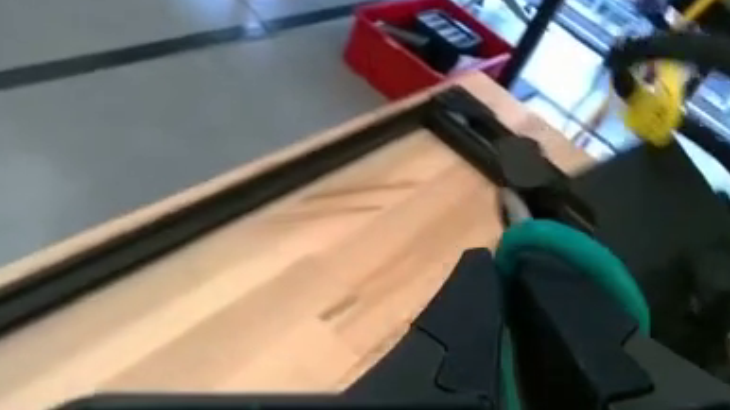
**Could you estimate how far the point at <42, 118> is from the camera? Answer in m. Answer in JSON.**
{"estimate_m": 1.624}

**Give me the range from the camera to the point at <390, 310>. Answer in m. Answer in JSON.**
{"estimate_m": 0.465}

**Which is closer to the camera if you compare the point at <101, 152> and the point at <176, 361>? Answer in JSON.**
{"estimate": "point at <176, 361>"}

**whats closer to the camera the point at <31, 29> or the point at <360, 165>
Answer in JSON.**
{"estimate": "point at <360, 165>"}

